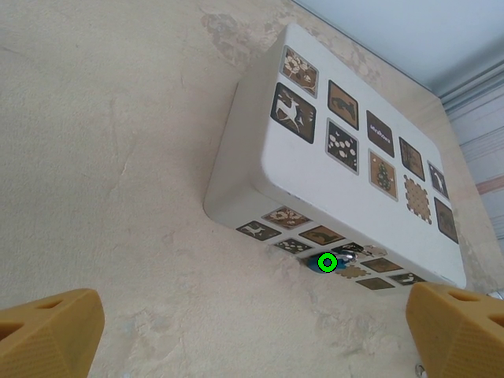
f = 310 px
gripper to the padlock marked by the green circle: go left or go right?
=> right
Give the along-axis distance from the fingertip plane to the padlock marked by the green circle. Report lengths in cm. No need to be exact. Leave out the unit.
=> 14
